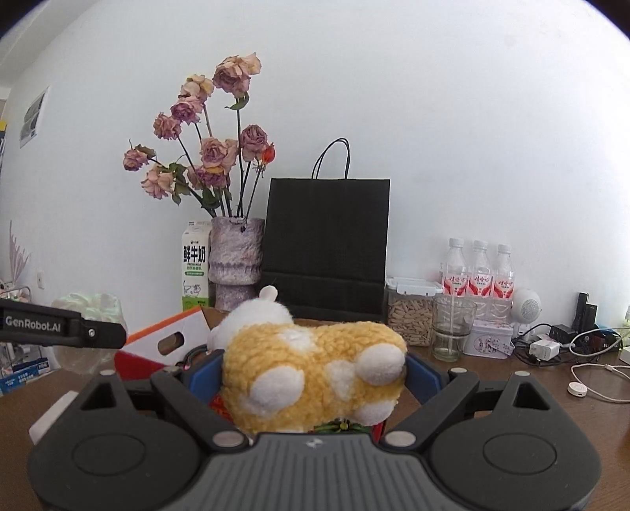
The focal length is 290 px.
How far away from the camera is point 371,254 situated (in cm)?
53.2

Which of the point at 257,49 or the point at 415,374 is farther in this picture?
the point at 257,49

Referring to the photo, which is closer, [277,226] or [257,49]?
[277,226]

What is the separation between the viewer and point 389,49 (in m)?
0.551

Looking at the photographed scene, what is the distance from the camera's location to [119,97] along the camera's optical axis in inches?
29.10

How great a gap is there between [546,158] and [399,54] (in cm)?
45.2

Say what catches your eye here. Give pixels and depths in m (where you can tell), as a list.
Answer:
- drinking glass (452, 328)
- plush alpaca (315, 373): 0.112 m

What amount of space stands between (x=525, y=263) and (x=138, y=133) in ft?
3.888

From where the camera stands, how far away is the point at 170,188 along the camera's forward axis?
533 mm

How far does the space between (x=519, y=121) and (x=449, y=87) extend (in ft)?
0.647

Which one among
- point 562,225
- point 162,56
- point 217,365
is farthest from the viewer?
point 162,56

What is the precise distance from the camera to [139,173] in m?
0.759

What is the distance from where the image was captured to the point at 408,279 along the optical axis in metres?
0.622

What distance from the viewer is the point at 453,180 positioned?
58.0cm

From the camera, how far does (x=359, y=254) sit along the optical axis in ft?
1.775

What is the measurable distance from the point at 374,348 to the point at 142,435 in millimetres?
93

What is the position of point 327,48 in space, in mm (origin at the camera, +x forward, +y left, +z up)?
(584, -31, 617)

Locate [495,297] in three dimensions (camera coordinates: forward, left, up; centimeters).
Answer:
(54.9, -38.8, -2.9)
